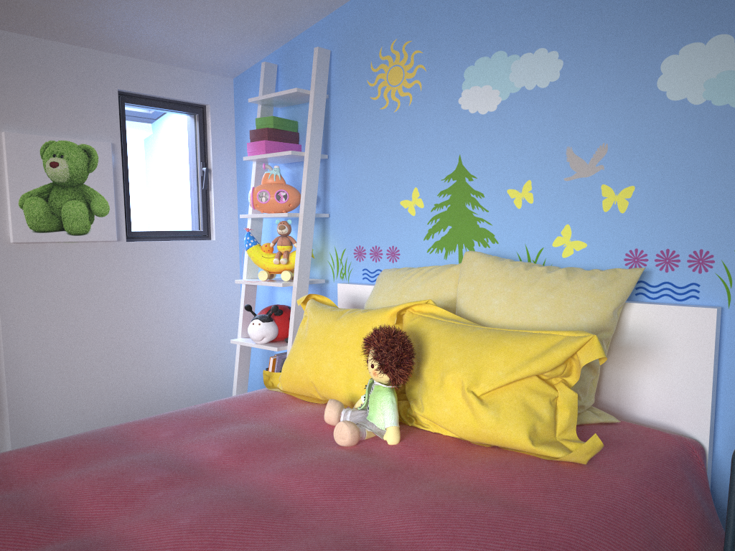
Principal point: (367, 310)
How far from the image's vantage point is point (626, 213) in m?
2.09

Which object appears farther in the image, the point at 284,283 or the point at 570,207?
the point at 284,283

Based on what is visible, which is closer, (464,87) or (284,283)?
(464,87)

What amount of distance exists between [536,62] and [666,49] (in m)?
0.43

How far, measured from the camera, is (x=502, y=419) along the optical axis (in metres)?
1.63

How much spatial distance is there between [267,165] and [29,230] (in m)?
1.04

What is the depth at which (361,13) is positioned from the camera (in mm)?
2735

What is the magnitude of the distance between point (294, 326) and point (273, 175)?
0.71m

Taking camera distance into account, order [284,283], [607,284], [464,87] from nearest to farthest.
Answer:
[607,284] < [464,87] < [284,283]

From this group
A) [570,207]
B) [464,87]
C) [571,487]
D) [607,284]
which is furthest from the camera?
[464,87]

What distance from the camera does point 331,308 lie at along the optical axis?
2266 mm

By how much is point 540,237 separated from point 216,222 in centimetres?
177

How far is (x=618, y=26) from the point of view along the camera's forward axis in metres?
2.05

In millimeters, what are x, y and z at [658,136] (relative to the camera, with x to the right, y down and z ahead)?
(915, -546, 1998)

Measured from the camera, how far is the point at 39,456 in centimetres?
165

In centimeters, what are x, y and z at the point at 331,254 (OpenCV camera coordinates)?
(-17, -26, 300)

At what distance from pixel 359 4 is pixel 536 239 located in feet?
4.32

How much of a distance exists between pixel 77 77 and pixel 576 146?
6.88ft

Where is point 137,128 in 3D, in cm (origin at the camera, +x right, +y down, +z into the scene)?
(-110, -87, 303)

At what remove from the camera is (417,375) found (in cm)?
187

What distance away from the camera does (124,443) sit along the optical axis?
1766 mm

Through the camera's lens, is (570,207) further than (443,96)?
No

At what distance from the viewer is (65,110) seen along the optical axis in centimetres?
272
